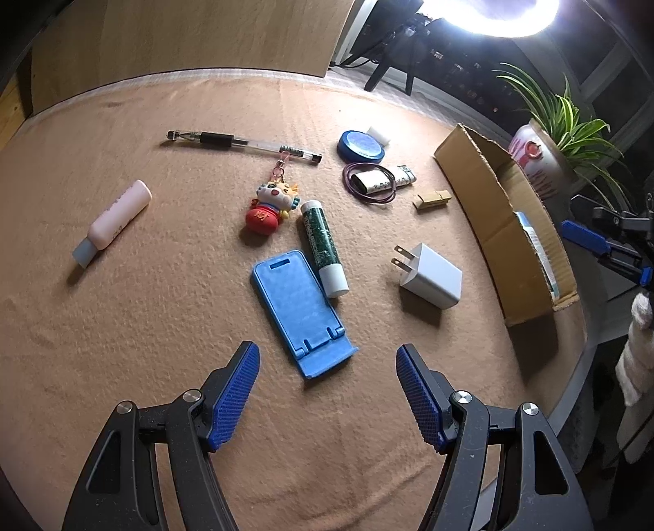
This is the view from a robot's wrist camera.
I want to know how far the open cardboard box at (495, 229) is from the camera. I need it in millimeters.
Approx. 230mm
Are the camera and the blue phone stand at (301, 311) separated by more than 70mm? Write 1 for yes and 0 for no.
1
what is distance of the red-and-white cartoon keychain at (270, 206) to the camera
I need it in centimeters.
Approx. 16.3cm
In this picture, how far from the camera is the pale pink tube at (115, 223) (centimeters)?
Approx. 11.9cm
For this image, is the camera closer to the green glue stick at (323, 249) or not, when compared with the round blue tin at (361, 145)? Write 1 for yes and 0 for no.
1
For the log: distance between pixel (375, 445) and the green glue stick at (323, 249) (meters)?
Approx. 0.134m
